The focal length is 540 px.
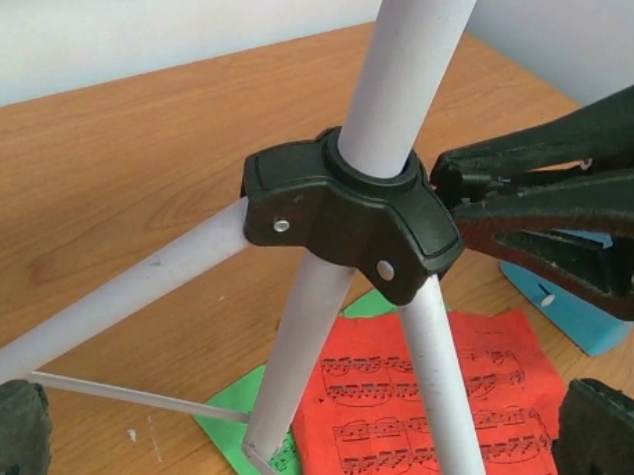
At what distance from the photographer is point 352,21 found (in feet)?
2.449

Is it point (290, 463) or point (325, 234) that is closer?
point (325, 234)

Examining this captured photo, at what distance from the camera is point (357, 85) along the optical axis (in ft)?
0.440

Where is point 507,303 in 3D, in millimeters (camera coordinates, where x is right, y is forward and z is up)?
(159, 461, -55)

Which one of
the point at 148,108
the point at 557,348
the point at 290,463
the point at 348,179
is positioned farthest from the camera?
the point at 148,108

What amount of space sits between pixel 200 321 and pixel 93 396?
0.085 meters

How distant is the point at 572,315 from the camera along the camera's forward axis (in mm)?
440

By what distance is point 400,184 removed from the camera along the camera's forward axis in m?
0.142

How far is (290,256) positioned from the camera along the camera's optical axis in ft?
1.450

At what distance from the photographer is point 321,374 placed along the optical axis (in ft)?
1.224

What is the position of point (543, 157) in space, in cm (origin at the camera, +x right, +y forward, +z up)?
(6.4, 15.5, 2.3)

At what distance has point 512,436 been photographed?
376mm

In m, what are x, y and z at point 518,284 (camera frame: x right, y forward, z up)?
(0.171, 0.471, -0.040)

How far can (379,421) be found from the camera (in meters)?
0.361

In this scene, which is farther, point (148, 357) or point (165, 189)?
point (165, 189)

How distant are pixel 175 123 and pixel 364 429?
333 mm

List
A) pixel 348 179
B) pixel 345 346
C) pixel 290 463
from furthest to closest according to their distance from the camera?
pixel 345 346 → pixel 290 463 → pixel 348 179

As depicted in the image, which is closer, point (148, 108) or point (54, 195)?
point (54, 195)

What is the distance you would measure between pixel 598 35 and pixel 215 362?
26.26 inches

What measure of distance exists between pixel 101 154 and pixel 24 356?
335 mm

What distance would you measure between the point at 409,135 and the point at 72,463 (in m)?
0.279

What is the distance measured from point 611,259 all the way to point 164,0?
1.640 feet

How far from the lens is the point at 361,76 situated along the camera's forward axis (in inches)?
5.21
